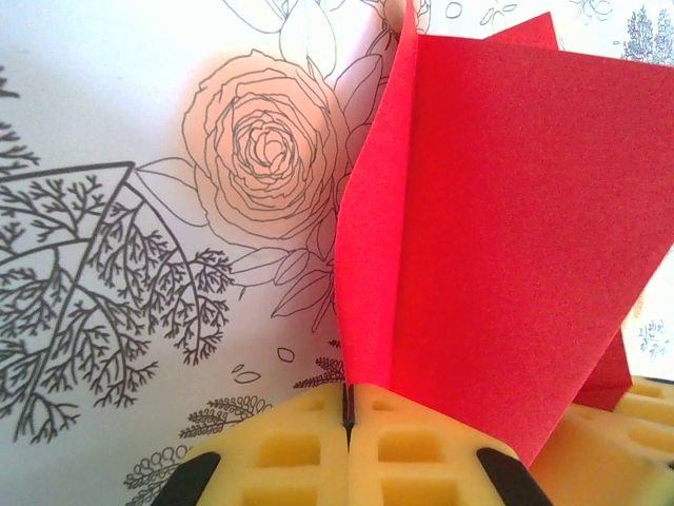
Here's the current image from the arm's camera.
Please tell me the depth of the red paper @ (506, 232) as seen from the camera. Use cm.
It's 9.5 centimetres away.
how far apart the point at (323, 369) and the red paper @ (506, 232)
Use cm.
5.6 centimetres or so.
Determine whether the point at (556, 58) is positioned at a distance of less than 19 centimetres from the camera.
yes
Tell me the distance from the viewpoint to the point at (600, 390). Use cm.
I'd estimate 11.1 centimetres.
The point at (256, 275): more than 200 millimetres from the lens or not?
no
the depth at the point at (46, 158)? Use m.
It's about 0.063 metres away.
